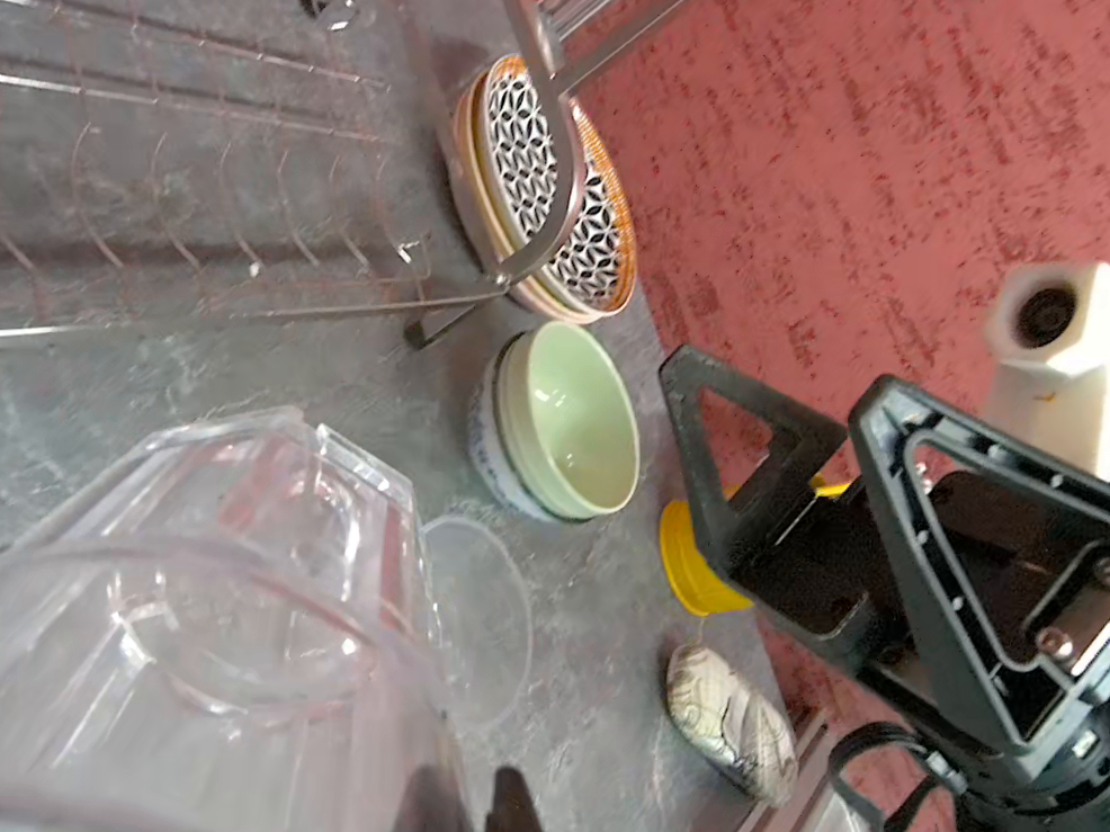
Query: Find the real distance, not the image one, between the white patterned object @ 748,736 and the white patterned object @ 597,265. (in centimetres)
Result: ~36.4cm
